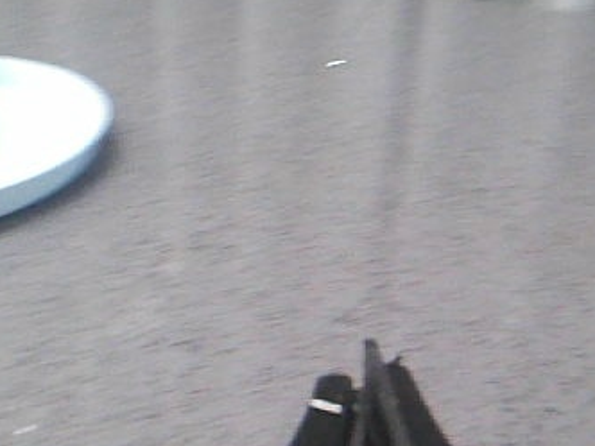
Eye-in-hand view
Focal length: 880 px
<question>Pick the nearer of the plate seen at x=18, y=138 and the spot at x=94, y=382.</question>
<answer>spot at x=94, y=382</answer>
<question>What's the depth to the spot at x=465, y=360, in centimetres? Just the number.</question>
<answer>32.5</answer>
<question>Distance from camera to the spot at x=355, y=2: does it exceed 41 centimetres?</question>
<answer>Yep.</answer>
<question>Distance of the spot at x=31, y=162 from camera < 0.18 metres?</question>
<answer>Nope.</answer>
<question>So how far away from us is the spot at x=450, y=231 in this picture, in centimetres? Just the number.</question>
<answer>40.7</answer>
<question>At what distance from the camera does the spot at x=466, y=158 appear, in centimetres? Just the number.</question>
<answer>47.7</answer>
